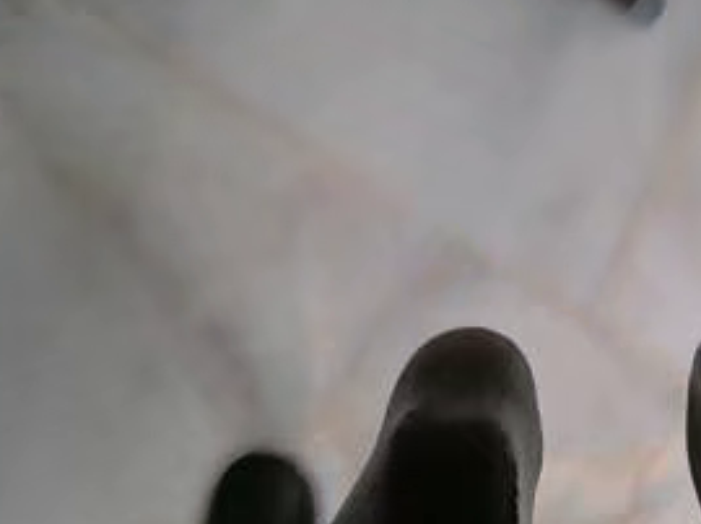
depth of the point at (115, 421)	68.0 cm
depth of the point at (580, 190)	67.8 cm
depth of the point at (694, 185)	67.2 cm
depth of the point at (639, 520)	64.2 cm
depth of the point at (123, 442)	67.7 cm
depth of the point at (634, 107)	68.3 cm
